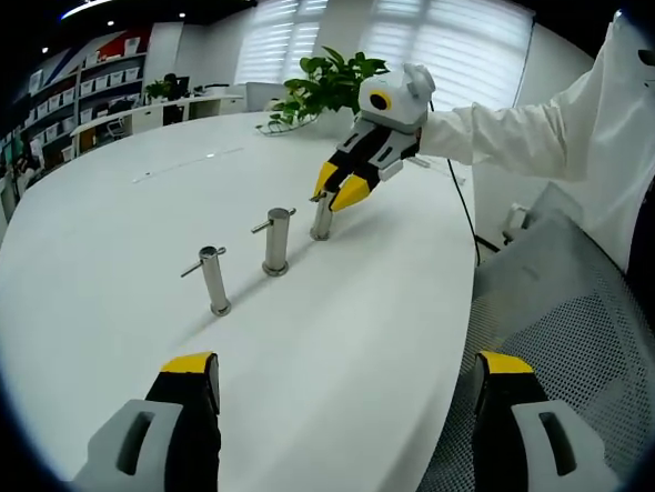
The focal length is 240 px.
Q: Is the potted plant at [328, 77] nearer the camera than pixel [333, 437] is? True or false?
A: false
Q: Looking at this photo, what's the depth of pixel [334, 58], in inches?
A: 26
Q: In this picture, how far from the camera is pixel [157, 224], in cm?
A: 25
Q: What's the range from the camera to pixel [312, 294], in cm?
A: 22
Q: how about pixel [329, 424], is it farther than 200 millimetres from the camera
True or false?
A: false
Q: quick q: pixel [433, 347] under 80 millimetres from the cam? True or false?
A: false
